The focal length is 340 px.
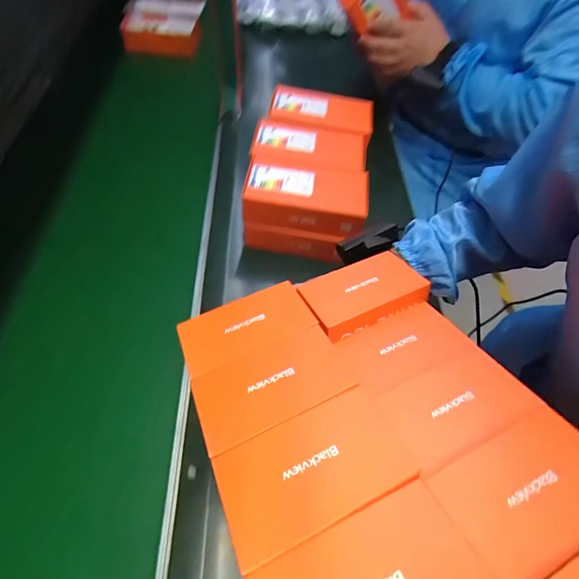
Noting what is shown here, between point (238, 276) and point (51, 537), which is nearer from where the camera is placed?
point (51, 537)

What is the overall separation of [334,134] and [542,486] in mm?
574

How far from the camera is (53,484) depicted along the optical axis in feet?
1.423

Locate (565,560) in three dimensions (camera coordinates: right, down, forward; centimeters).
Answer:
(12.4, 12.2, 15.5)

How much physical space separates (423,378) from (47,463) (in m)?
0.482

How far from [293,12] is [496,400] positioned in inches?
45.17

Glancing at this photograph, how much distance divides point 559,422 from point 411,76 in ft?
2.157

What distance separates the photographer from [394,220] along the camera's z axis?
1.028 m

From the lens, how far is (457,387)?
0.232 m

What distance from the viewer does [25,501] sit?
1.352 feet

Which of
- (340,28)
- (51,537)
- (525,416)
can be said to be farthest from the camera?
(340,28)

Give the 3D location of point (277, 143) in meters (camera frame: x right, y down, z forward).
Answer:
(-0.019, -0.243, 0.573)

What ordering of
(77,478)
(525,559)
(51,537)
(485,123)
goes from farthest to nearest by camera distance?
(485,123) > (77,478) > (51,537) > (525,559)

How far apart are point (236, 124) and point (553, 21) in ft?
1.890

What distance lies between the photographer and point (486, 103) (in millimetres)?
630

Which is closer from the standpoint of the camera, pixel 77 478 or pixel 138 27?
pixel 77 478

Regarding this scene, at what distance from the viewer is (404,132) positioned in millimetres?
791

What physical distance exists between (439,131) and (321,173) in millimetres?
387

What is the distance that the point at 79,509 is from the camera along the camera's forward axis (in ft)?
1.409

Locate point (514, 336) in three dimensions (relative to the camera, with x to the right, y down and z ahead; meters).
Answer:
(0.290, 0.061, 0.444)

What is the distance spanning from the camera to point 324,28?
94.2 cm

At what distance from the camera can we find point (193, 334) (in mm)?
257
